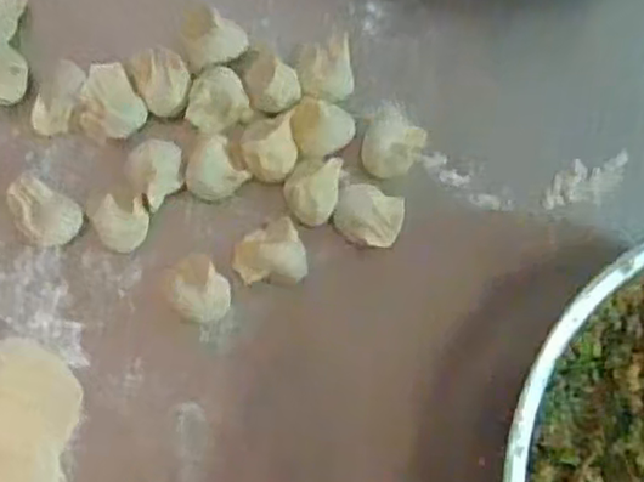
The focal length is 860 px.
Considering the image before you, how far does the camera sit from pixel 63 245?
0.48m

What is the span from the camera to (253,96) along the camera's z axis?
1.566 feet

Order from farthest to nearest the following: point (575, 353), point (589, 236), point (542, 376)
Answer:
1. point (589, 236)
2. point (575, 353)
3. point (542, 376)

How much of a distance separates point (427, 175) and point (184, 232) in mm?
145

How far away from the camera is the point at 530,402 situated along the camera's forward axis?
381mm

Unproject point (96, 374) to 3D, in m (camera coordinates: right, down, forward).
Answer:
(-0.125, 0.074, 0.470)

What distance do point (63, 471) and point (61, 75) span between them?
0.22 m

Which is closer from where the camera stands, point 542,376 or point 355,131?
point 542,376

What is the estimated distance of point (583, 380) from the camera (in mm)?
446

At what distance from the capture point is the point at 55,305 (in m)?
0.47

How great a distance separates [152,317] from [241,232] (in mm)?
69

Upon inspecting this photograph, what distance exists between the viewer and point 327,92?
1.623 feet

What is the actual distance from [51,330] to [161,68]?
158mm

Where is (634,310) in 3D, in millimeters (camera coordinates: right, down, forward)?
(163, 36, 454)

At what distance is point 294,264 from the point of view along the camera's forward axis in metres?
0.47

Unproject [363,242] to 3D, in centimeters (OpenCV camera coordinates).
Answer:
(2.3, 0.1, 46.6)

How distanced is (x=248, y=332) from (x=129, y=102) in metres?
0.15

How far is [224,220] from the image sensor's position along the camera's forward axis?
487mm

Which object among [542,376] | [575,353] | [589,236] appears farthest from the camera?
[589,236]

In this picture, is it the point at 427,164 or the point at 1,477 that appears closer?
the point at 1,477

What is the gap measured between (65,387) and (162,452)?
0.212ft

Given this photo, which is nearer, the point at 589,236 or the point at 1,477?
the point at 1,477

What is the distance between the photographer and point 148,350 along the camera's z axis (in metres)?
0.48
